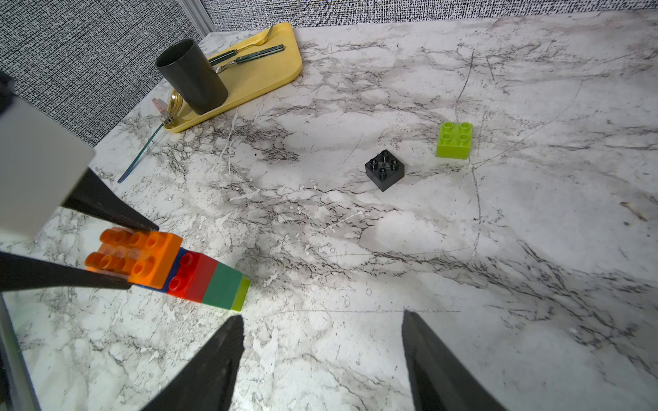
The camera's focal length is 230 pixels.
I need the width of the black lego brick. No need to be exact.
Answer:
4 centimetres
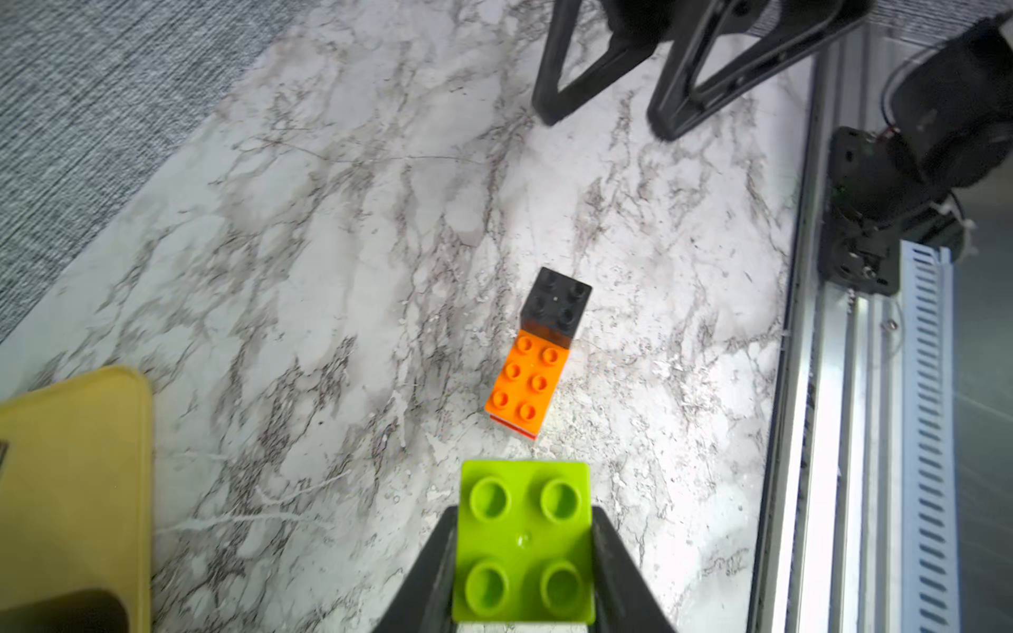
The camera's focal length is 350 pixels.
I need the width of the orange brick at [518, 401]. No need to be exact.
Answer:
3 centimetres
